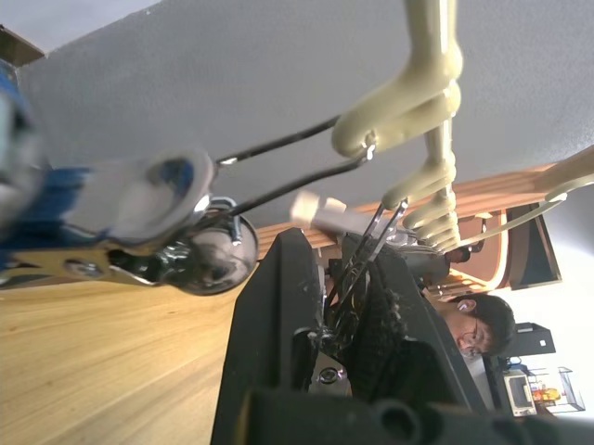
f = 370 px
Which of the two, the clip at (357, 269) or the spot at (100, 390), is further from the camera?
1: the clip at (357, 269) 2: the spot at (100, 390)

2

What depth does the camera see the spot at (288, 299) at?
1: 0.067 metres 2: 0.039 metres

1

Figure out whether the spot at (69, 413) or the spot at (530, 429) is nearer the camera.
1: the spot at (530, 429) 2: the spot at (69, 413)

1

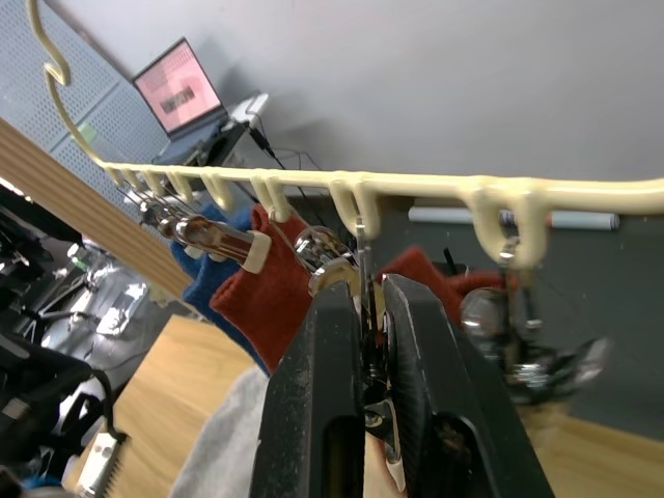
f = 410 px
Which of the two, the spot at (95, 220) or the spot at (147, 75), is further from the camera?
1: the spot at (147, 75) 2: the spot at (95, 220)

1

What depth does the camera see the spot at (183, 68) at?
1: 0.567 metres 2: 1.193 metres

2

Figure out whether the spot at (197, 100) or the spot at (381, 333) is nearer the camera.
1: the spot at (381, 333) 2: the spot at (197, 100)

1

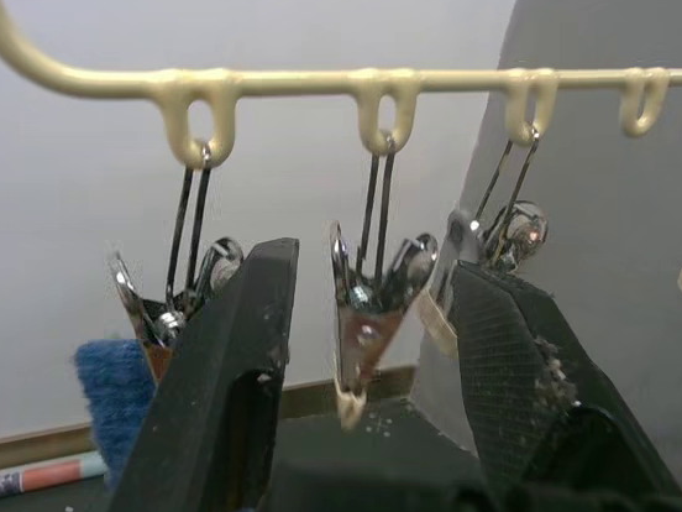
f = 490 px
Which of the two, the spot at (513, 110) or the spot at (550, 454), is further from the camera?
1: the spot at (550, 454) 2: the spot at (513, 110)

2

What depth does the camera see the spot at (174, 110) at?
1: 0.114 metres 2: 0.024 metres 3: 0.053 metres 4: 0.011 metres

1

Figure out whether the spot at (294, 268) or the spot at (277, 466) is nearer the camera.
1: the spot at (294, 268) 2: the spot at (277, 466)

2

